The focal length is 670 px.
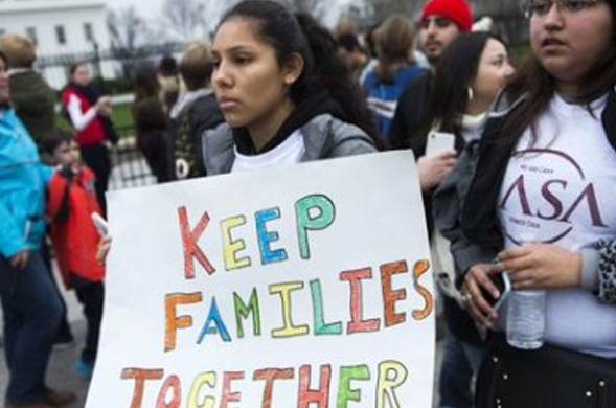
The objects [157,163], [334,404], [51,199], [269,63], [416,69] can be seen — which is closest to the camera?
[334,404]

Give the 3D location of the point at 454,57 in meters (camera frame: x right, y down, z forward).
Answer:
(0.60, -0.60, 2.80)

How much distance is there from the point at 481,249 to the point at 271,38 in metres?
0.83

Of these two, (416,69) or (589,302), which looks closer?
(589,302)

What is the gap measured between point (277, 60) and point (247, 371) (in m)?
0.86

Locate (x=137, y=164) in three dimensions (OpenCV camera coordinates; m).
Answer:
(-3.09, -0.71, 12.16)

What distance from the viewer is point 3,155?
327 centimetres

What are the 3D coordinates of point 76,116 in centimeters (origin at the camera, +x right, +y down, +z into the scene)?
(-243, -92, 704)

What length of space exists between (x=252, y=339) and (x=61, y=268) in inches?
102

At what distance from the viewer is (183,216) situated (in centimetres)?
186

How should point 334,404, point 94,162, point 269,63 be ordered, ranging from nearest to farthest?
1. point 334,404
2. point 269,63
3. point 94,162

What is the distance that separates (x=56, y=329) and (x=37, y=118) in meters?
1.75

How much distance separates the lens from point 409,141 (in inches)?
131

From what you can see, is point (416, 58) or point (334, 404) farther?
point (416, 58)

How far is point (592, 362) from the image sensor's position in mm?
1631

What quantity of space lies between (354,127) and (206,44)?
88.9 inches

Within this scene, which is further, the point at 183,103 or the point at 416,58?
the point at 416,58

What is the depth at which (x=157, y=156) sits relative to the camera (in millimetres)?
5450

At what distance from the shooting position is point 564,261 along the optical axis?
61.9 inches

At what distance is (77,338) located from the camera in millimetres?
4822

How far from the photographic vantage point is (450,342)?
126 inches

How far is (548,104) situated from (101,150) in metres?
6.46

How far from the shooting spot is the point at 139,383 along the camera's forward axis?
1.77 meters
